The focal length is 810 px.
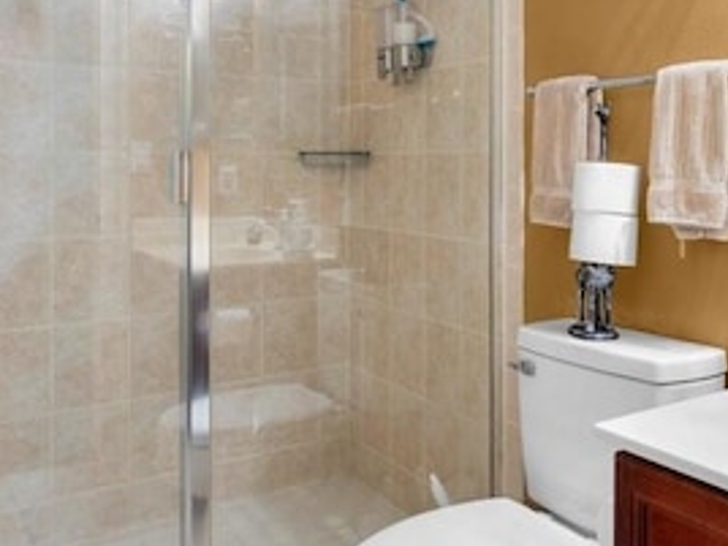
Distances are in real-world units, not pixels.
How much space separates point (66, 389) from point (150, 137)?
2.43 ft

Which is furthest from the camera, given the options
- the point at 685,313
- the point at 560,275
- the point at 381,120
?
the point at 381,120

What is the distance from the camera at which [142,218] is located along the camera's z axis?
227 centimetres

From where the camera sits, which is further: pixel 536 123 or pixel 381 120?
pixel 381 120

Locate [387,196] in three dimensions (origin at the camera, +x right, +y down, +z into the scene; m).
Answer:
(0.07, -0.22, 2.29)

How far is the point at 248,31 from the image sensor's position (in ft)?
7.01

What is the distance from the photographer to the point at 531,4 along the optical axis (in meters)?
1.91

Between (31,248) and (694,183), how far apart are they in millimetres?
1760

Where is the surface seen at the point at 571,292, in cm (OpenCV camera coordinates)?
(49, 4, 186)

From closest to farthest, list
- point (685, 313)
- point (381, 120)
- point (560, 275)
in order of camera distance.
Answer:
point (685, 313)
point (560, 275)
point (381, 120)

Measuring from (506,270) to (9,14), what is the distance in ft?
4.80

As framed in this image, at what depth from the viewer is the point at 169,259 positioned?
2.16m

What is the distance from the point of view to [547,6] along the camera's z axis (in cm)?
185

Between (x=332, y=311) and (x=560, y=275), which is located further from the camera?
(x=332, y=311)

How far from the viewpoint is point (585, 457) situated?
152 centimetres

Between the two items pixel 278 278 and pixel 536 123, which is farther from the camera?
pixel 278 278

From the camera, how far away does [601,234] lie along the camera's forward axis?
1.52 m

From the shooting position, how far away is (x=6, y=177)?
230 centimetres

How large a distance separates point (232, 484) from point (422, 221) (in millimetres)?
839

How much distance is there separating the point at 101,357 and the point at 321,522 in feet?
2.48

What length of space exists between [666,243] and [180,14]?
1.28 m

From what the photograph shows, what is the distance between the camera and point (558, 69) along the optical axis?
1839 millimetres

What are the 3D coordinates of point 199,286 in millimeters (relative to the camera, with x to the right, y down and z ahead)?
(-368, 21, 1984)
